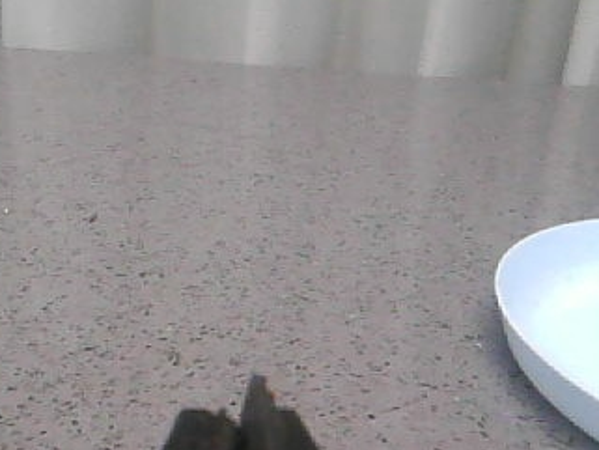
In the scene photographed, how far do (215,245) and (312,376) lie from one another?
0.106 m

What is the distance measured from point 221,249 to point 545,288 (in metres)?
0.127

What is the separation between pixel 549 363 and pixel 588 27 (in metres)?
0.492

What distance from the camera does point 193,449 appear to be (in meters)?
0.103

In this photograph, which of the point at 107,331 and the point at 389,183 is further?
the point at 389,183

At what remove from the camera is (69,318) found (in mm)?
308

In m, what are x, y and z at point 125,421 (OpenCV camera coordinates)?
(-0.049, 0.056, 0.256)

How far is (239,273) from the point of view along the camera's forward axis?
35.3cm

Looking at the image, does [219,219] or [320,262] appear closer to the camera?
[320,262]

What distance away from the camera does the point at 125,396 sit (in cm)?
26.7

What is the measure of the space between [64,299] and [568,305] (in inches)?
7.34

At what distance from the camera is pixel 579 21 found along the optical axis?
0.704 metres

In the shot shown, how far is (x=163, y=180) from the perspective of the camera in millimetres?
444

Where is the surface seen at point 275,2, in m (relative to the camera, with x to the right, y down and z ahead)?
(-0.018, -0.163, 0.684)

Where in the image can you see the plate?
(538, 338)

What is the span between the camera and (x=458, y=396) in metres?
0.285

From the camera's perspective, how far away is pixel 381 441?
259 millimetres
